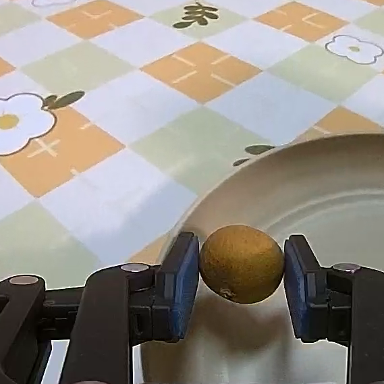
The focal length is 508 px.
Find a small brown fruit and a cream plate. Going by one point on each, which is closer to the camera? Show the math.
Small brown fruit: pixel (240, 262), depth ≈ 14.8 cm
Cream plate: pixel (357, 211), depth ≈ 21.8 cm
Depths: 14.8 < 21.8
Closer: small brown fruit
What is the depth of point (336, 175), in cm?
22.3
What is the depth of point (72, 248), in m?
0.200
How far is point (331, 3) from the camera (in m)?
0.422
